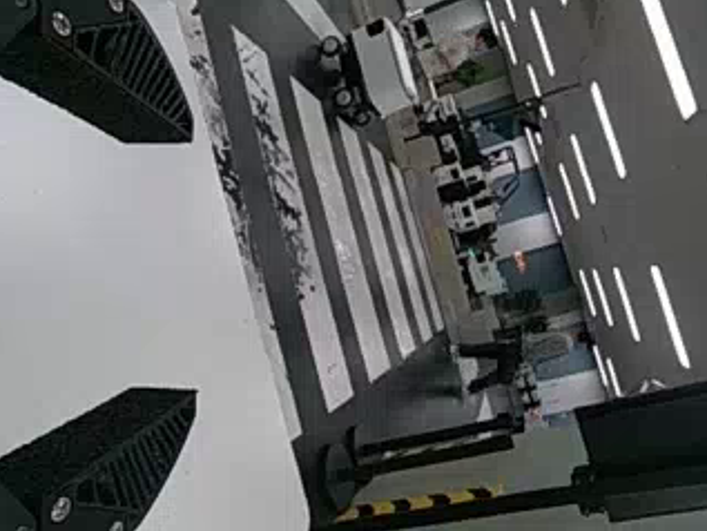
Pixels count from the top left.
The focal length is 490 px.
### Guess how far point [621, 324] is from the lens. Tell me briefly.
Point [621, 324] appears at a camera distance of 8.76 m.

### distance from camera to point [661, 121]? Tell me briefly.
The camera sees point [661, 121] at a depth of 4.22 m.

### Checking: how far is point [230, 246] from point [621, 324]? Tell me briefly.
From point [230, 246] to point [621, 324] it is 9.61 m.

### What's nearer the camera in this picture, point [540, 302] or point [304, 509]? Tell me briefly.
Of point [304, 509] and point [540, 302], the one nearer the lens is point [304, 509].

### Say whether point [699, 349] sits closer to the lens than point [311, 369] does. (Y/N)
N.

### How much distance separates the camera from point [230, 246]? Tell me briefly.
The distance between the lens and point [230, 246] is 0.72 m.

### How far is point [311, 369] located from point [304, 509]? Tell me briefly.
A string stretched from point [311, 369] to point [304, 509] would measure 1.85 m.

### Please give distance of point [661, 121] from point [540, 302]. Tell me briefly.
The real-world distance between point [661, 121] and point [540, 302] is approximately 10.35 m.

